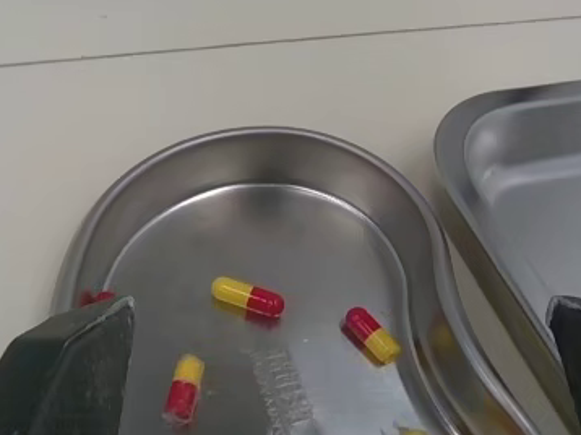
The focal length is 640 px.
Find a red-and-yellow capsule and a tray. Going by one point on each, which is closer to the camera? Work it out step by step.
Red-and-yellow capsule: pixel (258, 301), depth ≈ 19.1 cm
Tray: pixel (291, 211), depth ≈ 21.9 cm
Compare the depths: 19.1 < 21.9
Closer: red-and-yellow capsule
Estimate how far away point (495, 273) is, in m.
0.191
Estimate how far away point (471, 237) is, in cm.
20.1
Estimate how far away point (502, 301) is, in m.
0.194
